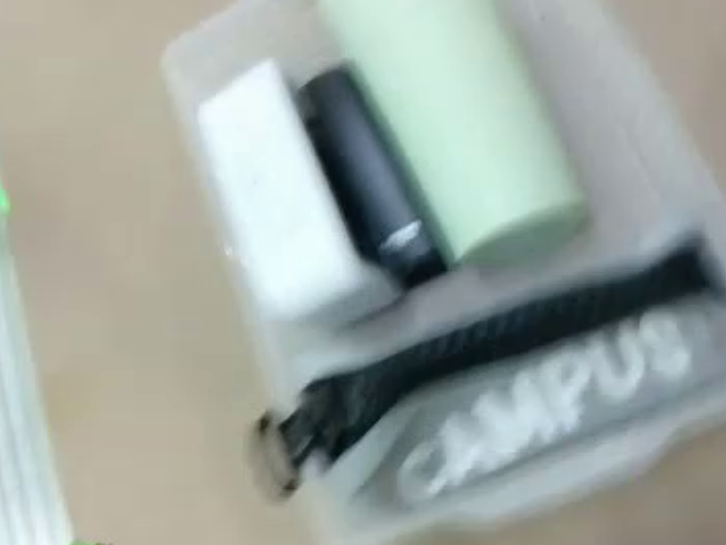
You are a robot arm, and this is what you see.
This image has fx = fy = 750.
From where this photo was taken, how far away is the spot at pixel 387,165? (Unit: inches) approx. 12.3in
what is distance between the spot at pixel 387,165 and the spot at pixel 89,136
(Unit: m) approx. 0.239m
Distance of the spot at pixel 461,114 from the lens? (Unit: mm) approx. 296mm
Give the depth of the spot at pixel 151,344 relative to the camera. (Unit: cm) approx. 42.2cm
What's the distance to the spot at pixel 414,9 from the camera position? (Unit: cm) approx. 31.2cm
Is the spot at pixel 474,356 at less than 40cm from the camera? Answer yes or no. yes
